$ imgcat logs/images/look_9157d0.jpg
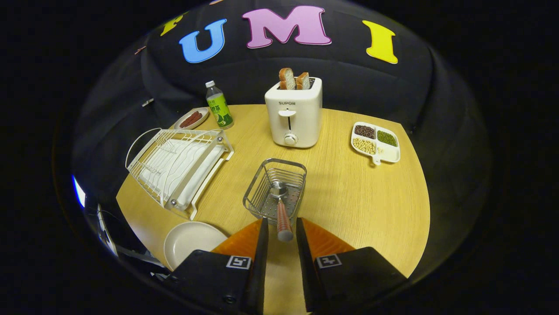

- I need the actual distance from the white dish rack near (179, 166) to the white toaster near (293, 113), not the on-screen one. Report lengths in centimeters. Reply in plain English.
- Straight-line distance, the white dish rack near (179, 166) to the white toaster near (293, 113): 37.8cm.
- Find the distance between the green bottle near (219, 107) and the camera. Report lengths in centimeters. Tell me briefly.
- The depth of the green bottle near (219, 107) is 41.0cm.
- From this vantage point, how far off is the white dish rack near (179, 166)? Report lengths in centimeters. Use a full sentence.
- In camera coordinates, the white dish rack near (179, 166) has a depth of 36.1cm.
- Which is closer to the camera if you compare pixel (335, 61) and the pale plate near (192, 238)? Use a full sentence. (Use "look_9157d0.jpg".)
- Of pixel (335, 61) and the pale plate near (192, 238), the lower depth value goes to the pale plate near (192, 238).
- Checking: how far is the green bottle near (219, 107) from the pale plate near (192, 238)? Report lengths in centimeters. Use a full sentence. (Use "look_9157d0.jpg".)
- The green bottle near (219, 107) and the pale plate near (192, 238) are 44.5cm apart.
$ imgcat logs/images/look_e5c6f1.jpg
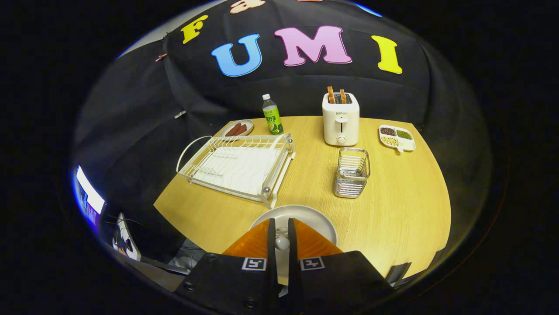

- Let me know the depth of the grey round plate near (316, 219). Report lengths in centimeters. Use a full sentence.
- The distance from the camera to the grey round plate near (316, 219) is 29.0cm.
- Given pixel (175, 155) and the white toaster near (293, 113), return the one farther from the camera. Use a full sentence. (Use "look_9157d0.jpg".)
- Looking at pixel (175, 155) and the white toaster near (293, 113), the one further back is pixel (175, 155).
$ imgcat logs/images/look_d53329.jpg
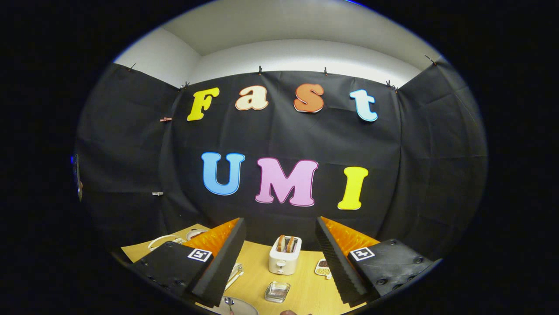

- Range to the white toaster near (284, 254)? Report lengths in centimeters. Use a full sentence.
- The range from the camera to the white toaster near (284, 254) is 46.8cm.
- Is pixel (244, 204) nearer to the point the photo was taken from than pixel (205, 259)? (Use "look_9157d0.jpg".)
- No.
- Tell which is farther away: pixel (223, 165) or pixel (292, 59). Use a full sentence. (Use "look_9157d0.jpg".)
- Comparing pixel (292, 59) and pixel (223, 165), the more distant object is pixel (292, 59).
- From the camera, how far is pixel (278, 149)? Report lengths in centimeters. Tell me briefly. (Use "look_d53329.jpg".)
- The range from the camera to pixel (278, 149) is 83.1cm.
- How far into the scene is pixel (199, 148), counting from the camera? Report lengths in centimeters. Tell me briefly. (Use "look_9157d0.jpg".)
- The distance from the camera to pixel (199, 148) is 40.0cm.
